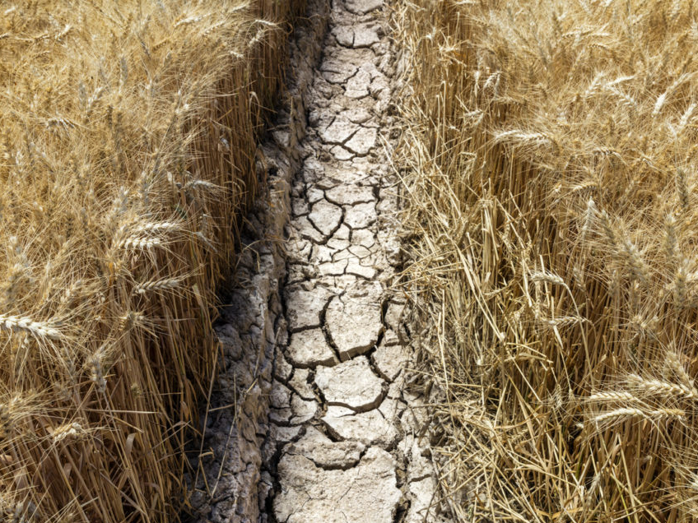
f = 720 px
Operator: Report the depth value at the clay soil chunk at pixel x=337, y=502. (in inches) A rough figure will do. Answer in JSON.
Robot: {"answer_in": 60}
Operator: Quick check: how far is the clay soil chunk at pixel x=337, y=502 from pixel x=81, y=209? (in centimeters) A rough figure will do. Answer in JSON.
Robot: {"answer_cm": 82}
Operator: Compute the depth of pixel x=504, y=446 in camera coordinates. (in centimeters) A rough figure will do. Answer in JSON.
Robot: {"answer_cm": 144}
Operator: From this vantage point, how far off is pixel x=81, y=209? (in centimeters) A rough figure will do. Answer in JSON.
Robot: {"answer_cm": 106}
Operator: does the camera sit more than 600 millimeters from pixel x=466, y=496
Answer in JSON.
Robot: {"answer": true}
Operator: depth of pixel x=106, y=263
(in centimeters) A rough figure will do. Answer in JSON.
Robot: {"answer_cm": 105}
